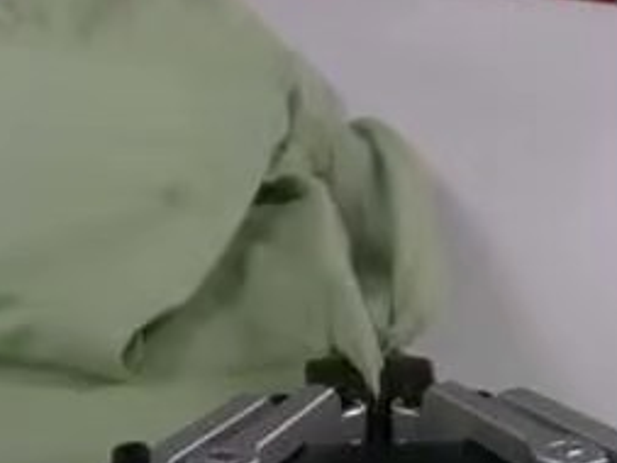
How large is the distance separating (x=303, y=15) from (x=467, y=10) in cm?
13.1

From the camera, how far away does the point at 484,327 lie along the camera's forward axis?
0.981ft

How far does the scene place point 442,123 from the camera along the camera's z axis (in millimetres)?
426

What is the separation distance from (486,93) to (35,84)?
0.813 ft

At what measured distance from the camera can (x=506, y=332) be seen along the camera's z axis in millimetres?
299

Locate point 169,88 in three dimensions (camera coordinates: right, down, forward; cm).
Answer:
(-6.8, -7.0, 39.3)

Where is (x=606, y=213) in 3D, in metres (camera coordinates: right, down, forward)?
(0.143, -0.009, 0.375)

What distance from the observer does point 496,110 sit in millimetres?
446

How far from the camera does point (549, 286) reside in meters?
0.324

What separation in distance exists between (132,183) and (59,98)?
84 mm

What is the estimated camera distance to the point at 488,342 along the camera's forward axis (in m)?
0.293

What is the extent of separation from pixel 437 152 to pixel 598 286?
0.109 metres

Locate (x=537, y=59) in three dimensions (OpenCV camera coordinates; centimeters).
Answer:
(15.2, -11.3, 51.4)

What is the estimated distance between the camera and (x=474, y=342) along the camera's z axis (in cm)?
29.2

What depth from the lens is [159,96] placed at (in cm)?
38.4

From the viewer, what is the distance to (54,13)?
440 mm
